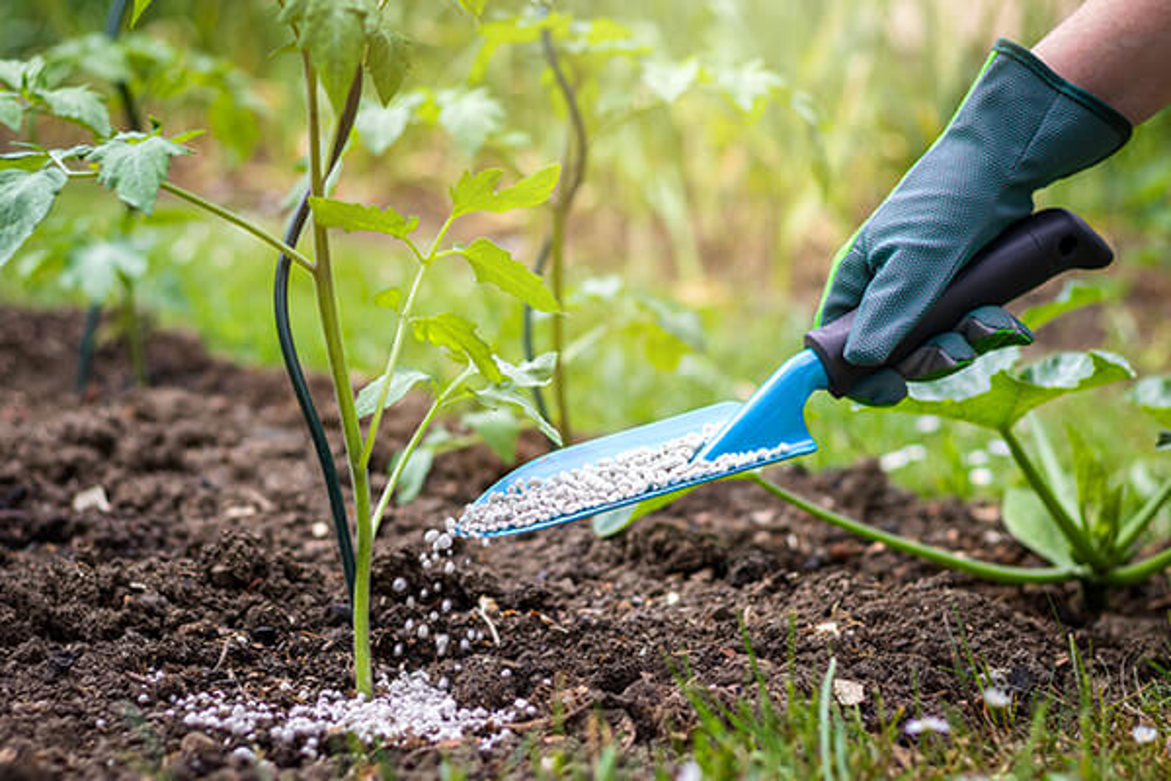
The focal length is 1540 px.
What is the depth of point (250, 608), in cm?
70.6
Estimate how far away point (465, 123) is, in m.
0.767
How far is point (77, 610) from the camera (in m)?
0.689
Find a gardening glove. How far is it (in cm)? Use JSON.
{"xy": [961, 215], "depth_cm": 68.1}
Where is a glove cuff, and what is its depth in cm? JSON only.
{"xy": [1068, 88], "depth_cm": 67.4}
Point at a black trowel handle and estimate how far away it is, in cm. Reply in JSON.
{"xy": [980, 284], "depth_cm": 68.4}
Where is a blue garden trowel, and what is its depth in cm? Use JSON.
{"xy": [771, 403], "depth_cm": 68.2}
